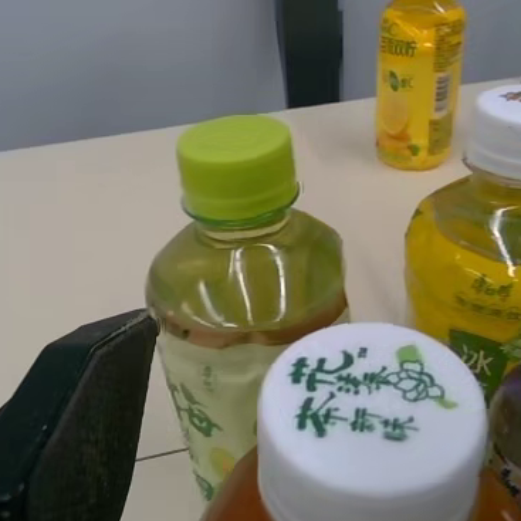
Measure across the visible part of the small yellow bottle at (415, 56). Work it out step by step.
True size ≈ 6.1 cm
Opposite edges: (379, 53), (460, 60)
Apparent size = √((460 − 379)² + (60 − 53)²) = 81 px
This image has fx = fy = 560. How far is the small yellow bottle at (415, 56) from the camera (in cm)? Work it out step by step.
Distance from the camera = focal length × true size ÷ apparent size = 560 × 6.1 ÷ 81 = 42.2 cm
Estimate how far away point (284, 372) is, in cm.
7.3
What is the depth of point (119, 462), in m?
0.079
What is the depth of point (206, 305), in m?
0.147
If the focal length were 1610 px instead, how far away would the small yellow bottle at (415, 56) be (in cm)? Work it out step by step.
Distance from the camera = focal length × true size ÷ apparent size = 1610 × 6.1 ÷ 81 = 121.2 cm
